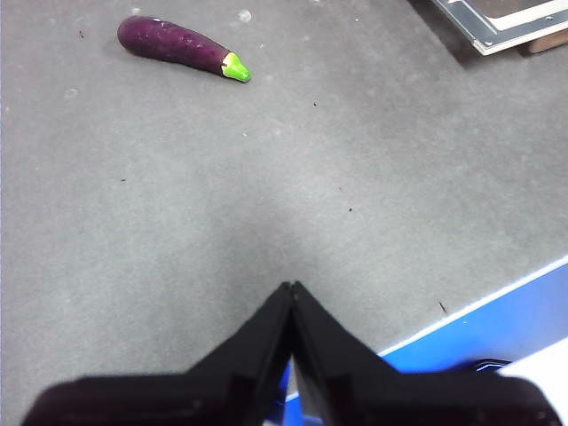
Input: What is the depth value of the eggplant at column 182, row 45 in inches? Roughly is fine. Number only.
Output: 18
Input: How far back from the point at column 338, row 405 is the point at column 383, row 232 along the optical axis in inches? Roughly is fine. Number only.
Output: 12
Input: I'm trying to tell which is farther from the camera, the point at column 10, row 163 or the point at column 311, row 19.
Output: point at column 311, row 19
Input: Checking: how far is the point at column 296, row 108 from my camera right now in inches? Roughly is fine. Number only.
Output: 17
